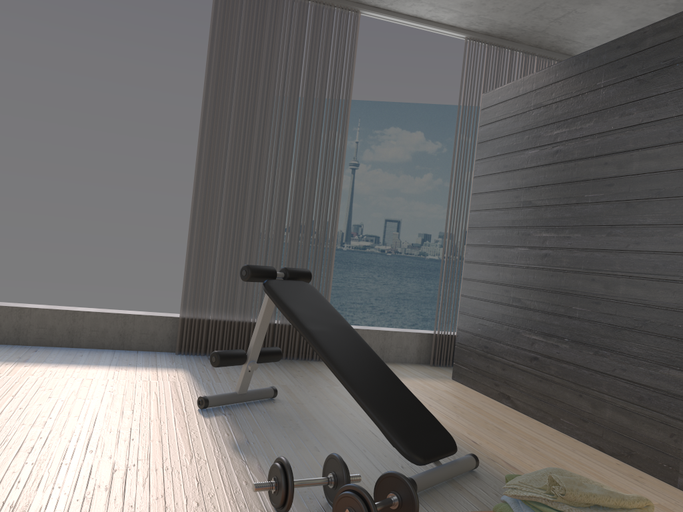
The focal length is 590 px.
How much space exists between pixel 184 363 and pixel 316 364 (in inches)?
38.8

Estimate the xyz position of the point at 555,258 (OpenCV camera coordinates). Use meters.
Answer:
(1.24, 0.01, 3.44)

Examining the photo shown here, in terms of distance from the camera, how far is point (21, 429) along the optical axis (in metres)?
2.41

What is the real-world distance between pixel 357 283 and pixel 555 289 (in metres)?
30.9

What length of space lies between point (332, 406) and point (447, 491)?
3.77 feet

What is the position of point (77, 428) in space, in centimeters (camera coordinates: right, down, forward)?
(-111, 73, 249)

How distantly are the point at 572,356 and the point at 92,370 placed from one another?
276 cm

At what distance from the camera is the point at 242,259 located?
436 cm

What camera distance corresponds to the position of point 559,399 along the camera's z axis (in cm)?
328

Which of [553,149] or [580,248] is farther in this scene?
[553,149]

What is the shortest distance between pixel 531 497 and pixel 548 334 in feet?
5.60

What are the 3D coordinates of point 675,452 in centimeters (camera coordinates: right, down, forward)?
(145, 85, 256)

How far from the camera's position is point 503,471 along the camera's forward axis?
2.52 metres

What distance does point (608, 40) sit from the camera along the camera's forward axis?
472 centimetres

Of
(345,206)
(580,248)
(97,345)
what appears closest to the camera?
(580,248)

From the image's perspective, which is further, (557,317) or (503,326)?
(503,326)

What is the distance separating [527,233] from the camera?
3.72 m

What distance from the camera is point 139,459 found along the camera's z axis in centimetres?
222

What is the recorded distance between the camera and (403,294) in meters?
33.7

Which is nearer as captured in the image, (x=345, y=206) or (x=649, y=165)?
(x=649, y=165)

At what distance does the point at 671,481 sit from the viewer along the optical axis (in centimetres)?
256

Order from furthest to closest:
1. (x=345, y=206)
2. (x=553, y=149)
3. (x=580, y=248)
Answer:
1. (x=345, y=206)
2. (x=553, y=149)
3. (x=580, y=248)

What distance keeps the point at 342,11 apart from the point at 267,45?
67 cm
